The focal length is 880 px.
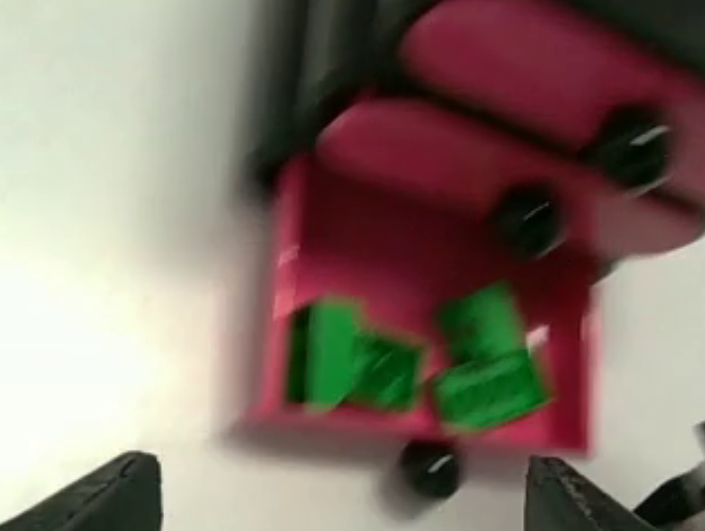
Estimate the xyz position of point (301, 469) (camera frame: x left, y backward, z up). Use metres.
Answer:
(0.023, -0.379, -0.089)

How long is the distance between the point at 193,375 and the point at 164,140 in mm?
107

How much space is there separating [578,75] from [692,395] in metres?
0.291

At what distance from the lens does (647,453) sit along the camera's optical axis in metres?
0.486

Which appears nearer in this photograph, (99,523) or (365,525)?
(99,523)

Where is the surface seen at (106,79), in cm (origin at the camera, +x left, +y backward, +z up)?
(10.7, -39.5, 8.0)

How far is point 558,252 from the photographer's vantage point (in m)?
0.446

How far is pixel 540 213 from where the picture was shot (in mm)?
355

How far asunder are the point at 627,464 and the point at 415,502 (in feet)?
0.473

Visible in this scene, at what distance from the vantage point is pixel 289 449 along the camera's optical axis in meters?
0.380

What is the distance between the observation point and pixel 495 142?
33.3cm

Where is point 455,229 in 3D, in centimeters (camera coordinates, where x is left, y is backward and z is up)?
(-5.1, -43.7, 1.7)

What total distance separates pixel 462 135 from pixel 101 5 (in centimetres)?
18.1

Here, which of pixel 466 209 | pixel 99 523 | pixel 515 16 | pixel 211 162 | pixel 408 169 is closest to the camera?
pixel 99 523

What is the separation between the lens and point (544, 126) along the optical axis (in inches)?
12.80

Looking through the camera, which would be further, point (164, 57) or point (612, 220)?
point (164, 57)

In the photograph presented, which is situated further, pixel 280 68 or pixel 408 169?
pixel 280 68

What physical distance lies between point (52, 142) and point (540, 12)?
8.15 inches

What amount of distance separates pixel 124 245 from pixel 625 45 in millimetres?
211

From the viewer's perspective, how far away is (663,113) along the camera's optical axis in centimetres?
31.0

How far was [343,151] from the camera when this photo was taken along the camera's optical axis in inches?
13.65

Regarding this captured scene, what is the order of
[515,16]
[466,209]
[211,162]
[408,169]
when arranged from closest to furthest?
[515,16]
[408,169]
[466,209]
[211,162]

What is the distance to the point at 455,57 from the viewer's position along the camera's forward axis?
11.71 inches
